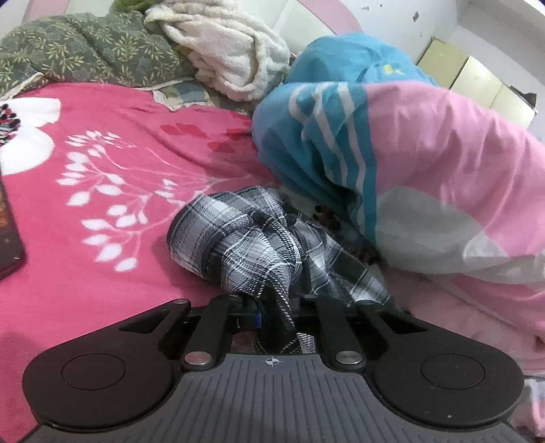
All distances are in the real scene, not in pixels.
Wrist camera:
(1) Find the distance between the spot at pixel x=102, y=172 and the spot at pixel x=401, y=393.
Solution: Approx. 25.4 centimetres
(2) Find the real distance, not the image one, between the spot at pixel x=317, y=172 and the spot at pixel x=405, y=183.
Solution: Approx. 9.6 centimetres
(3) Need the closer of the spot at pixel x=295, y=44 and the spot at pixel x=317, y=172 to the camera.
Solution: The spot at pixel x=317, y=172
(4) How far away does the spot at pixel x=102, y=172 sit from the point where this was shot?
Solution: Approx. 19.3 centimetres
